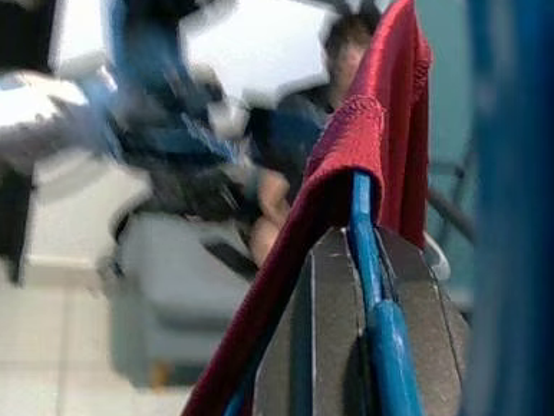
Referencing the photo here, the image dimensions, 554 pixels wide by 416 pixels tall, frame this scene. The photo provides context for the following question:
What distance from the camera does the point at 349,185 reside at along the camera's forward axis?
4.16 inches

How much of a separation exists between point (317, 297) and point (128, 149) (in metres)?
0.285

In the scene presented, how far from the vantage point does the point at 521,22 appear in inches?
1.81

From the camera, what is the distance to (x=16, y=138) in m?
0.352

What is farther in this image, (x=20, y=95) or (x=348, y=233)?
(x=20, y=95)

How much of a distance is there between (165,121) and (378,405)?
286 millimetres

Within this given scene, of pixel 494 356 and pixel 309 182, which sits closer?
pixel 494 356

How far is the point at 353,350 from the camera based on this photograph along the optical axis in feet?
0.223

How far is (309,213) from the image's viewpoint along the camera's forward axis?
10.6 cm

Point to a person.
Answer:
[349, 48]

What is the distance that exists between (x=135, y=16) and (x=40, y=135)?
97 mm

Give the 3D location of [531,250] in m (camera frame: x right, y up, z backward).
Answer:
(0.022, -0.004, -0.048)

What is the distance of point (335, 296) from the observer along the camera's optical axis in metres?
0.076

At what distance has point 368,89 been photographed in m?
0.140

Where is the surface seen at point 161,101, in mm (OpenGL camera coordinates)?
(-65, 61, -328)

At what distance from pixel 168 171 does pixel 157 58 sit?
0.214 ft

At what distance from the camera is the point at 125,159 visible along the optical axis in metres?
0.349

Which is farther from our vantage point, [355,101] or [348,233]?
[355,101]
